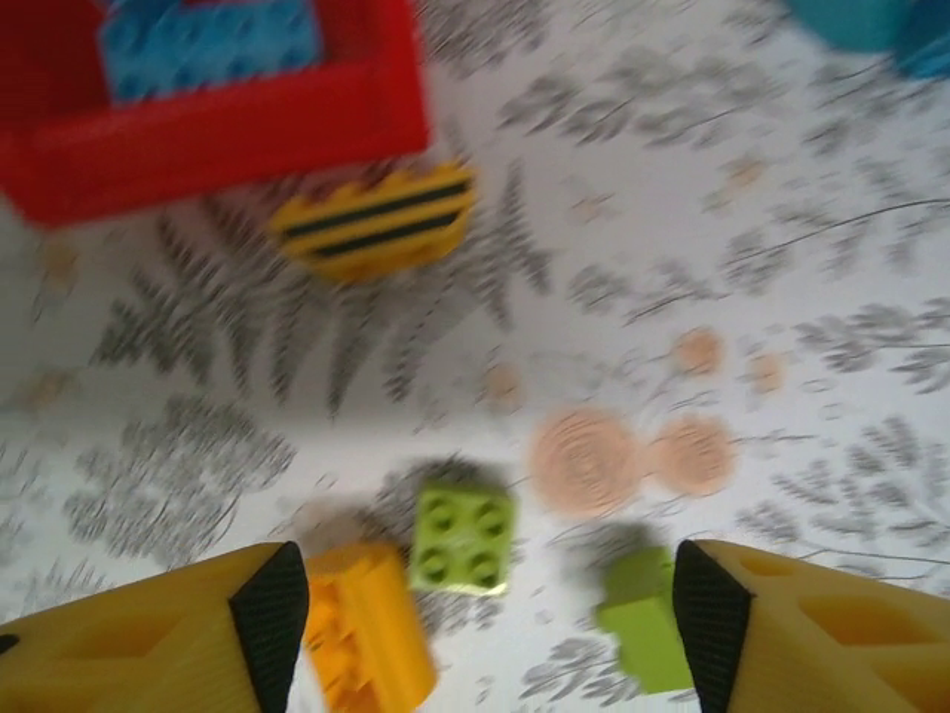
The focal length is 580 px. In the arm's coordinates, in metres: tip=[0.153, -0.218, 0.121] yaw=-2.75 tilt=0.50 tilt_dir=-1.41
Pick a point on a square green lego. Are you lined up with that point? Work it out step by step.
Square green lego: at (463, 539)
Going straight down, the gripper lands at: (449, 466)
Gap right in the picture ≈ 0.003 m
Gap up in the picture ≈ -0.021 m
Picture right, in the arm's axes = (cos(yaw), sin(yaw)) = (cos(-2.75), sin(-2.75)) = (-0.924, -0.382)
Picture up, in the arm's axes = (-sin(yaw), cos(yaw)) = (0.382, -0.924)
Move = gap right × picture right + gap up × picture up = 0.003 × (-0.924, -0.382) + (-0.021) × (0.382, -0.924) = (-0.011, 0.018) m
Target = tip + move = (0.153, -0.218) + (-0.011, 0.018) = (0.142, -0.200) m
Distance to move = √((-0.011)² + 0.018²) = 0.021 m
Lined up (within 0.02 m)? 0.021 ≥ 0.02, so no
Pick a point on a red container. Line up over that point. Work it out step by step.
Red container: at (224, 141)
Going straight down, the gripper lands at: (449, 466)
Gap right in the picture ≈ -0.065 m
Gap up in the picture ≈ 0.098 m
Picture right, in the arm's axes = (cos(yaw), sin(yaw)) = (cos(-2.75), sin(-2.75)) = (-0.924, -0.382)
Picture up, in the arm's axes = (-sin(yaw), cos(yaw)) = (0.382, -0.924)
Move = gap right × picture right + gap up × picture up = -0.065 × (-0.924, -0.382) + 0.098 × (0.382, -0.924) = (0.097, -0.066) m
Target = tip + move = (0.153, -0.218) + (0.097, -0.066) = (0.250, -0.284) m
Distance to move = √(0.097² + (-0.066)²) = 0.117 m
Lined up already (within 0.02 m)? 0.117 ≥ 0.02, so no
